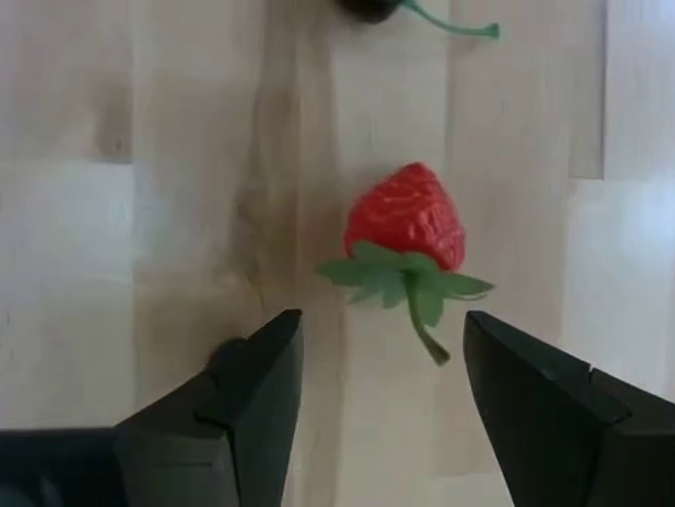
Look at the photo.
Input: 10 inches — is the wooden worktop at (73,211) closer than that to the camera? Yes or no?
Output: Yes.
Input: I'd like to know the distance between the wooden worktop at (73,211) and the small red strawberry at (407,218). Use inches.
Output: 3.4
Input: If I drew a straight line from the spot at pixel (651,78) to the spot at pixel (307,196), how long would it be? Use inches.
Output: 5.1
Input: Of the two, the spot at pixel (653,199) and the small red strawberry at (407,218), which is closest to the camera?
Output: small red strawberry at (407,218)
